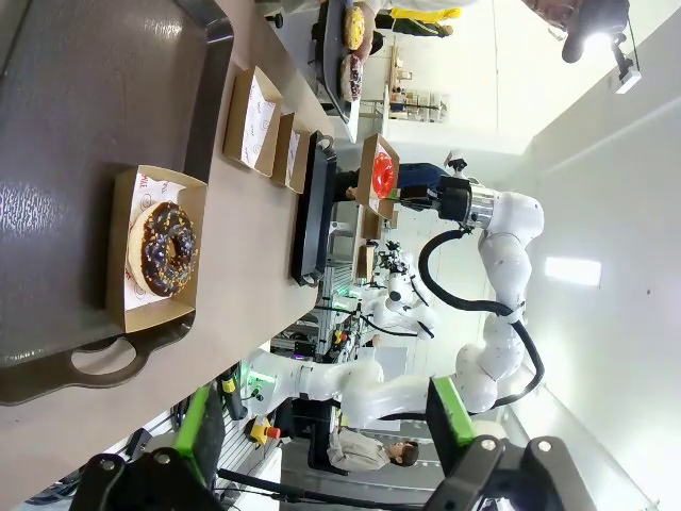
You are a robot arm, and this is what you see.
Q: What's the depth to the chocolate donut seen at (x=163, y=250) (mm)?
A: 343
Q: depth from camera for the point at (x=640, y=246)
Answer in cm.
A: 200.4
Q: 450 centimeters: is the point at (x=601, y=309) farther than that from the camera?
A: No.
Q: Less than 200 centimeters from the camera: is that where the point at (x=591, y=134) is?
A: No.
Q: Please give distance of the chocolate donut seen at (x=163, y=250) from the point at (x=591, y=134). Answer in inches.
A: 140.2
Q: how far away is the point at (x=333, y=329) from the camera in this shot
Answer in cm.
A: 288.2
